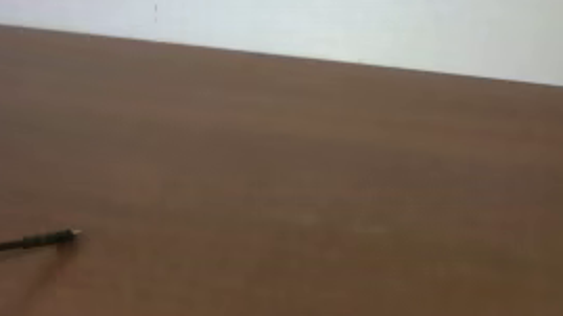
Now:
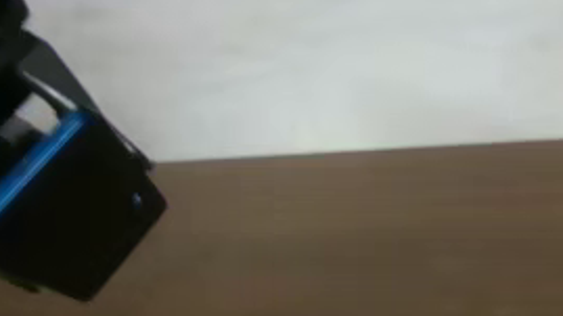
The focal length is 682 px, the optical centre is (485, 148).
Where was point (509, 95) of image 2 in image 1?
[398, 18]
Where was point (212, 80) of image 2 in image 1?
out of view
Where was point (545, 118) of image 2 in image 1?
[431, 49]
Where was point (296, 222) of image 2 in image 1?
[140, 110]
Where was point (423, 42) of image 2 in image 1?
out of view
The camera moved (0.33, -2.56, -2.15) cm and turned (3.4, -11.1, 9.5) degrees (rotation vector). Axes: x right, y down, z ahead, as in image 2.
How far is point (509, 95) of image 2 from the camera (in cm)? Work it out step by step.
In image 1: (398, 18)
Lens distortion: small
With the camera's turn undone = (398, 18) rotated by (-3.4, 11.1, -9.5) degrees = (514, 65)
Disparity in y = 65 - 95 = -30 px
Pixels from centre = 65 - 148 = -83 px
Depth = (focal length * move down - pixels from centre * move ahead) / disparity = (682 * (-2.56) - (-83) * (-2.15)) / (-30) = (-1745.92 - 178.45) / (-30) = -1924.37 / (-30) = 64.1 cm
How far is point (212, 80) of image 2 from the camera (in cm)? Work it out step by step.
In image 1: out of view, so can't triangulate
Estimated depth ≈ 69.6 cm
